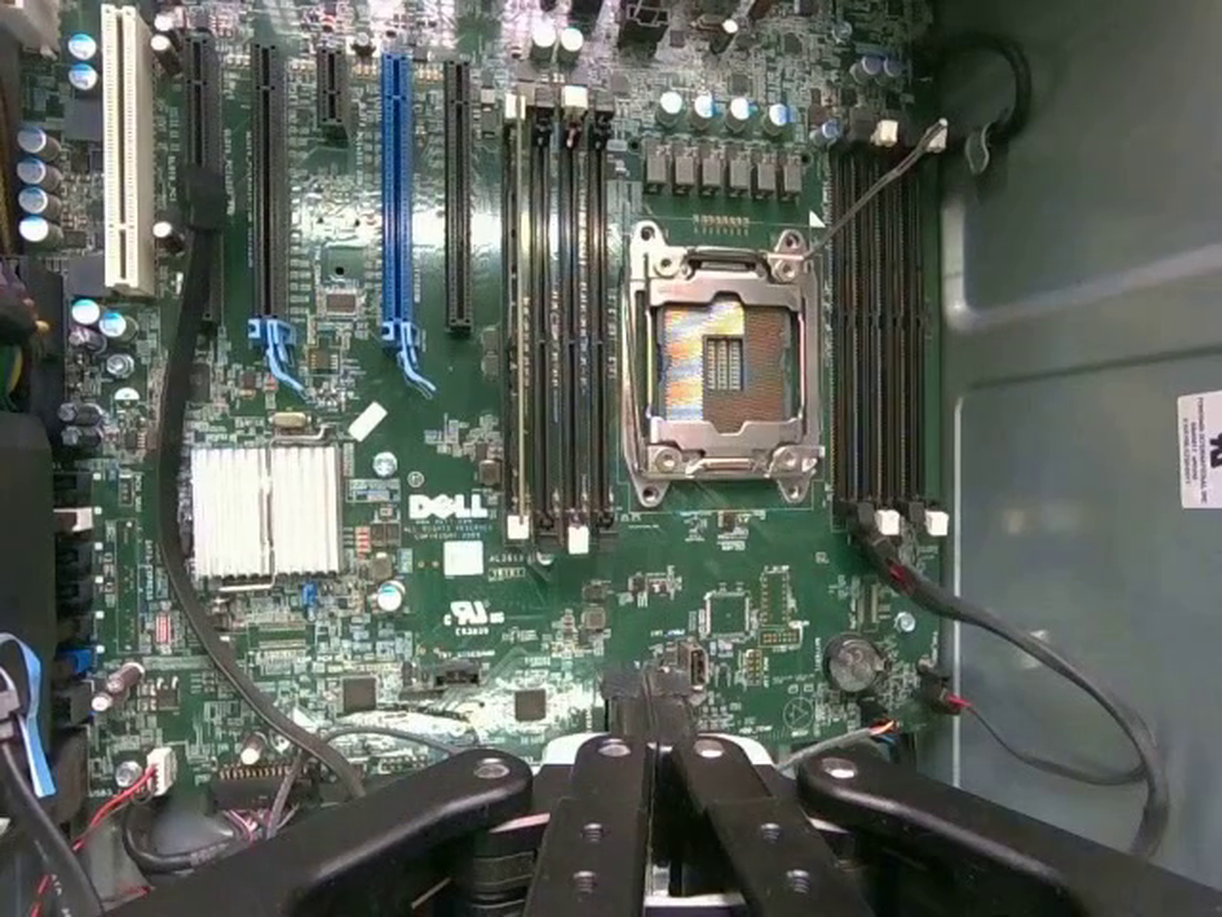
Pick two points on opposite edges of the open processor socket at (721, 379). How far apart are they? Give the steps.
True span: about 8.4 cm
Edge pixels: (721, 249), (721, 478)
Span in the image = 478 - 249 = 229 px
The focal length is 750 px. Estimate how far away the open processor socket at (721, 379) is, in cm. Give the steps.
Distance = focal length * true span / span in the image = 750 * 8.4 / 229 = 27.5 cm
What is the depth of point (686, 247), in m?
0.273
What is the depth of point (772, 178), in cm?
27.7
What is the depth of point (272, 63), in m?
0.245
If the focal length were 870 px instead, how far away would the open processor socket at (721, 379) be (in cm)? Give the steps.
Distance = focal length * true span / span in the image = 870 * 8.4 / 229 = 31.9 cm
